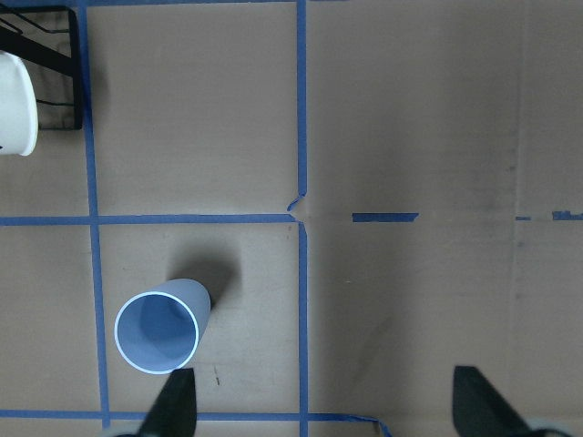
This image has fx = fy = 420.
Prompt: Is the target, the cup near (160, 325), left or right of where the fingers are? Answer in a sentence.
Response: With respect to the fingers, the cup near (160, 325) is located on the left.

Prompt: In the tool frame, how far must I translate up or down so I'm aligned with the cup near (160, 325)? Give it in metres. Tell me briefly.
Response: Go 0.090 m down.

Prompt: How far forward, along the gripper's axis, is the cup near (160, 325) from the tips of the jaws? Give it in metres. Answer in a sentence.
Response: In the gripper's forward direction, the gap from the tips to the cup near (160, 325) measures 0.297 m.

